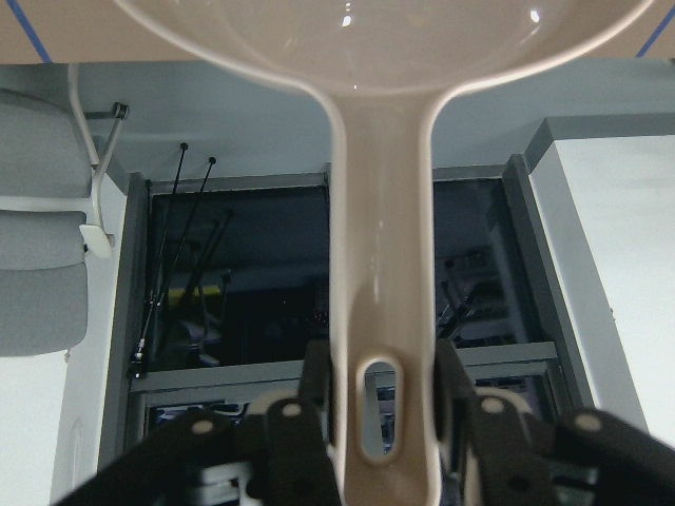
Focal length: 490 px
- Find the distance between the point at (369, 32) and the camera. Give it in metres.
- Roughly 0.187 metres.
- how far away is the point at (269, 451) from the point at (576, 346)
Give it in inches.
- Roughly 71.6 inches.
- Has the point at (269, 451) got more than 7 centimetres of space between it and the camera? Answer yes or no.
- Yes.
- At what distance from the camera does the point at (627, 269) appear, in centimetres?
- Roughly 154.1 centimetres.
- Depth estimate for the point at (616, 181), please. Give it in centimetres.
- Roughly 165.7 centimetres.
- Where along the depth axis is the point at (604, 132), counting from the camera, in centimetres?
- Roughly 173.3 centimetres.
